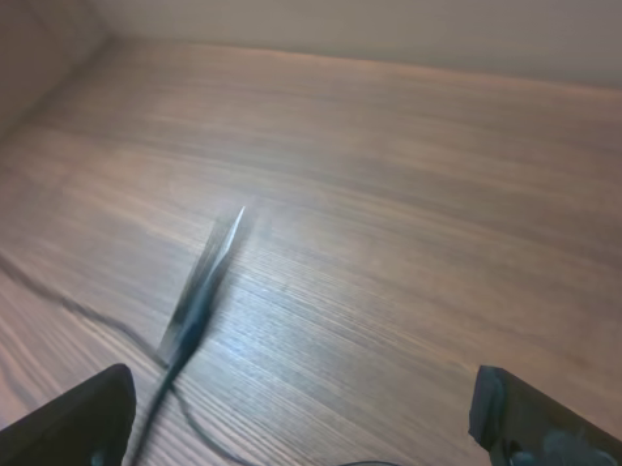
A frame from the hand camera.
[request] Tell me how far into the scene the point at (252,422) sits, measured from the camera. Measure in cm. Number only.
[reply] 40.0
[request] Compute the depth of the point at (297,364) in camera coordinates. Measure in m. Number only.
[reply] 0.418
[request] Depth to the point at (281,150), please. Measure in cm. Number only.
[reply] 59.0
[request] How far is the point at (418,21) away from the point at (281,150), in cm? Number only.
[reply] 25.2
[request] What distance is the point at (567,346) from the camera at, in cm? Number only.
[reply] 36.1
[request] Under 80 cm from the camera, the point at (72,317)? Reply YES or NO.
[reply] YES
